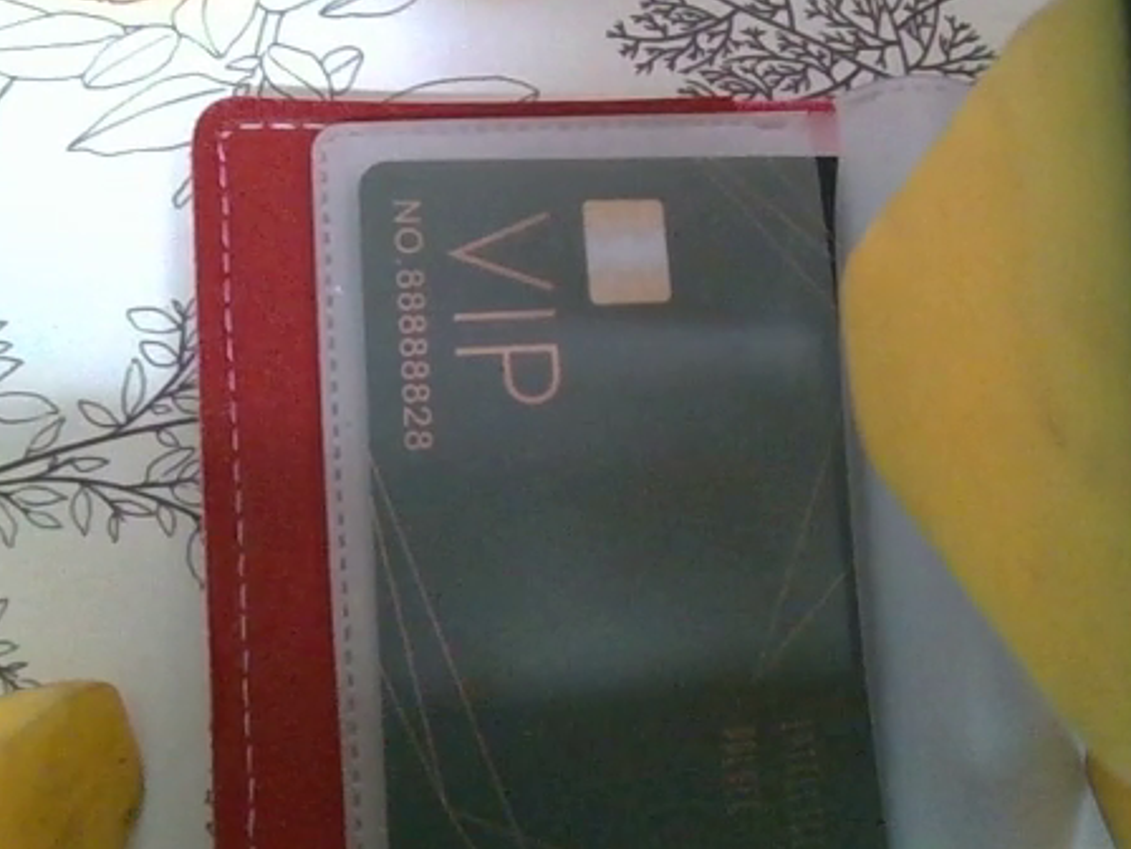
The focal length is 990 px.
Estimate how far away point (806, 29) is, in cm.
11.9
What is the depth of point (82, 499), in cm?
9.8
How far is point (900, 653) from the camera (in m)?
0.096
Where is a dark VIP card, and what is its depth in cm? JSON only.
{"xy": [629, 751], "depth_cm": 9.3}
